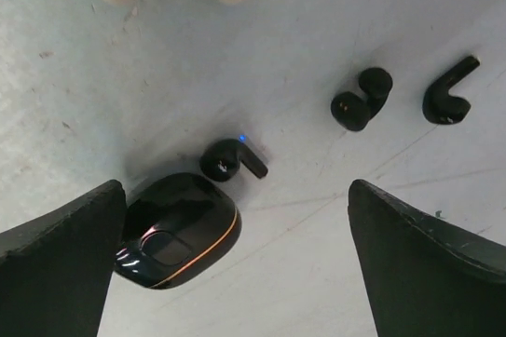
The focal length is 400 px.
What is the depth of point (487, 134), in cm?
20.2
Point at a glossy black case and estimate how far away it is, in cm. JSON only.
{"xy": [179, 230], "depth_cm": 15.0}
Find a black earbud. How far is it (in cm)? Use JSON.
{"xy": [234, 159], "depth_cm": 15.4}
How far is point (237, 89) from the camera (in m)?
0.147
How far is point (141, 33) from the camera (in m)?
0.126
